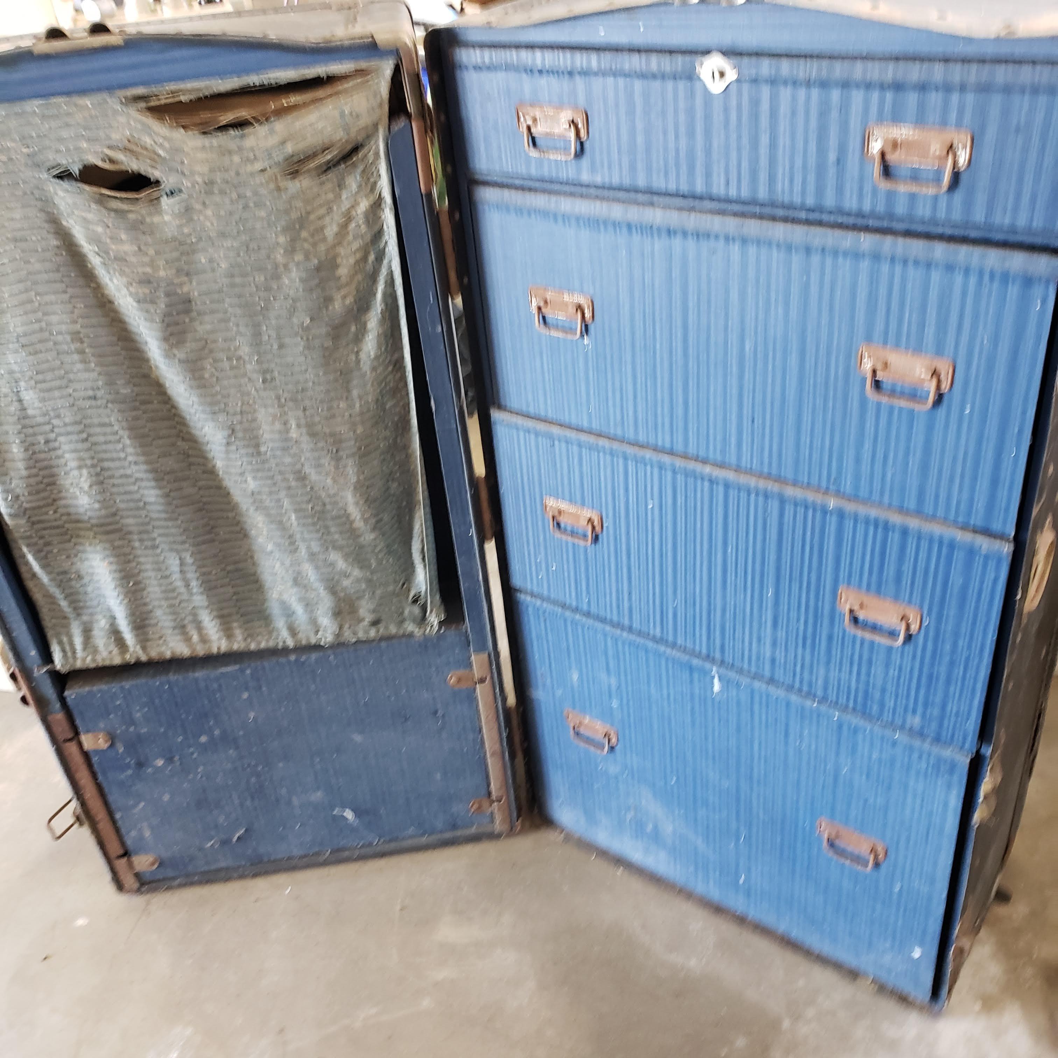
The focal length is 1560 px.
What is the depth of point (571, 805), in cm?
162.3
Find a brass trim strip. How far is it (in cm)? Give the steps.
Position in the image: (91, 798)
Endpoints: (53, 713), (133, 891)
Span in pixels = √((133 - 53)² + (891 - 713)²) = 195 px
Physical span ≈ 19.3 cm
Depth = focal length · physical span / span in pixels = 1560 · 19.3 / 195 = 154.4 cm
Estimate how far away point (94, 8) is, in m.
2.079
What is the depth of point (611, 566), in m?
1.405
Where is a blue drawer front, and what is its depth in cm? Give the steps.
Position in the image: (759, 573)
Endpoints: (500, 485), (991, 654)
Span in pixels = √((991 - 500)² + (654 - 485)²) = 519 px
Physical span ≈ 43.7 cm
Depth = focal length · physical span / span in pixels = 1560 · 43.7 / 519 = 131.4 cm
